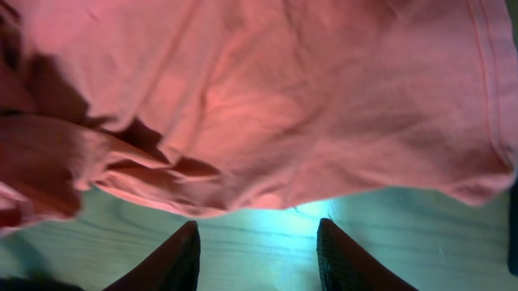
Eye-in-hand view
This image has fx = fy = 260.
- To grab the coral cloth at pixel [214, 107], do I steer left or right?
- Left
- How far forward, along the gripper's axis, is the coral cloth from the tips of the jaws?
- 0.160 meters
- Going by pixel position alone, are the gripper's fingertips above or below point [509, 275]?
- Above
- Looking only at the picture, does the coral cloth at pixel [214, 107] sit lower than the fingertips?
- No
